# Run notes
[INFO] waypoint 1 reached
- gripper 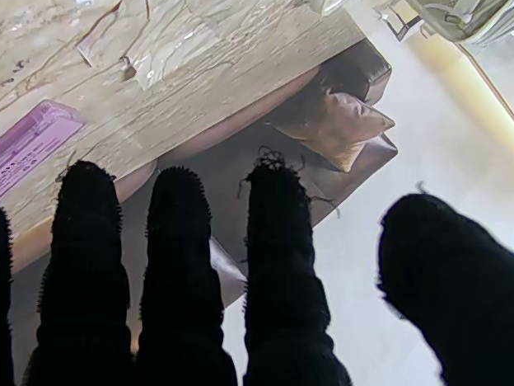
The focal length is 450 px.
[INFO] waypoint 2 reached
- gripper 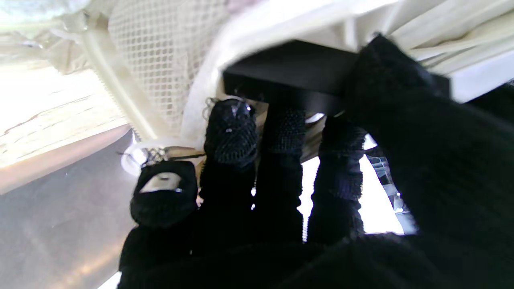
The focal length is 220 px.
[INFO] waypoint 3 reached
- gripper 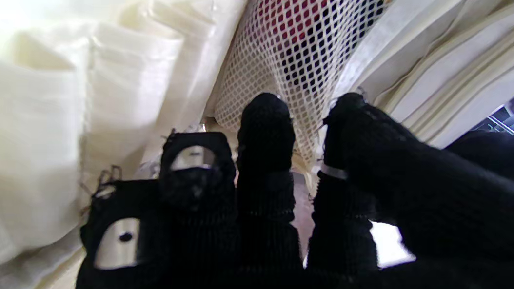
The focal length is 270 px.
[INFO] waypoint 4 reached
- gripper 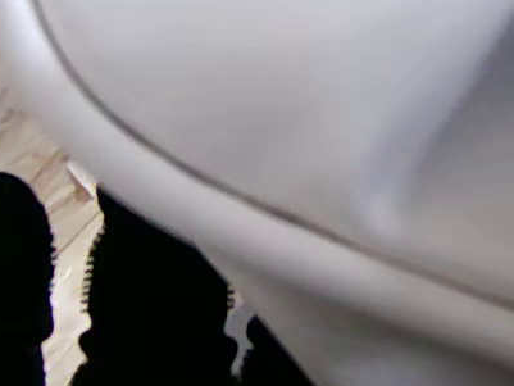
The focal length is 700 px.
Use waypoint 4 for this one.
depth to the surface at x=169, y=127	6.3 cm
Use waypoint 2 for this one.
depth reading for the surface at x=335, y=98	8.9 cm
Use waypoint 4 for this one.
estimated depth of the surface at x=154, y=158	6.3 cm
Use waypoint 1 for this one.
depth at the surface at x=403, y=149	91.3 cm
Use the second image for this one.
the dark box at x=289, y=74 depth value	8.6 cm
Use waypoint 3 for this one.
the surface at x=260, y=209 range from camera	9.8 cm
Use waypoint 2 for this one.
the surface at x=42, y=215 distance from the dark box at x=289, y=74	42.2 cm
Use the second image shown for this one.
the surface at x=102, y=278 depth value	32.9 cm
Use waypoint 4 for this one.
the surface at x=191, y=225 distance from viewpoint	6.4 cm
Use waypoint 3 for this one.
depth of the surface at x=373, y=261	9.8 cm
